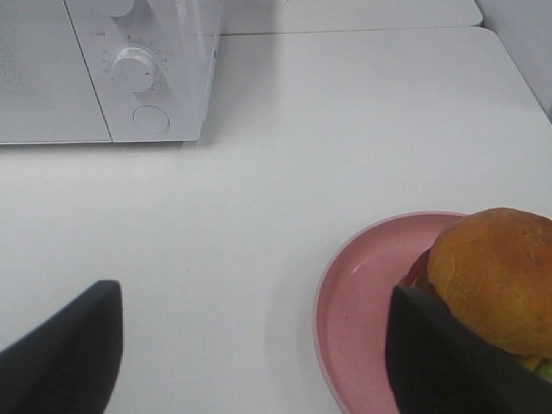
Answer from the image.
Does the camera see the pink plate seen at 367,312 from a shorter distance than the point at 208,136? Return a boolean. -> True
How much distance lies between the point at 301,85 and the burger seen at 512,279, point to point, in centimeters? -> 36.9 centimeters or so.
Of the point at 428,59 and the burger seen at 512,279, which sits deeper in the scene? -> The more distant is the point at 428,59.
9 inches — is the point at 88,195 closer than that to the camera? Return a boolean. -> False
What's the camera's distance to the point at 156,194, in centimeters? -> 48.4 centimeters.
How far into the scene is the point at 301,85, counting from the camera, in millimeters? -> 596 millimeters, roughly.
